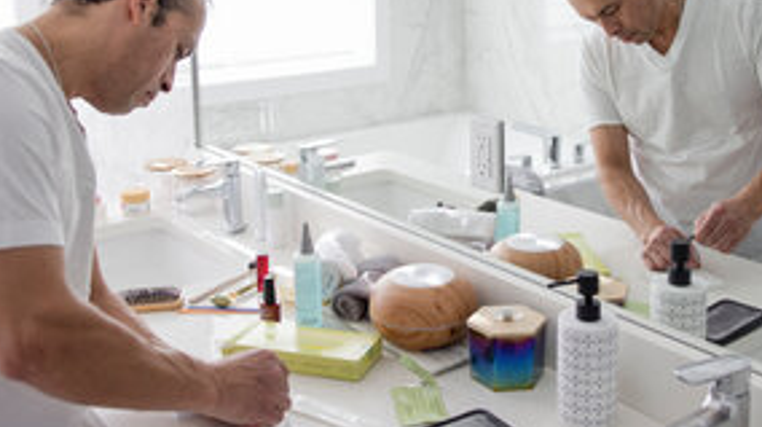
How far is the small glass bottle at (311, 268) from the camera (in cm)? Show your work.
Edges: (307, 222), (309, 326)
Real size ≈ 17.3 cm
Size in pixels = √((309 − 307)² + (326 − 222)²) = 104 px
Focal length ≈ 900 px
Depth = focal length × real size / size in pixels = 900 × 17.3 / 104 = 149.7 cm
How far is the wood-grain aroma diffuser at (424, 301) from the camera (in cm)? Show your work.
Edges: (368, 306), (479, 306)
Real size ≈ 17.2 cm
Size in pixels = 479 − 368 = 111 px
Depth = focal length × real size / size in pixels = 900 × 17.2 / 111 = 139.5 cm
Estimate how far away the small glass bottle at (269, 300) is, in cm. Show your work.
Edges: (268, 273), (270, 321)
Real size ≈ 8.1 cm
Size in pixels = √((270 − 268)² + (321 − 273)²) = 48 px
Depth = focal length × real size / size in pixels = 900 × 8.1 / 48 = 151.9 cm
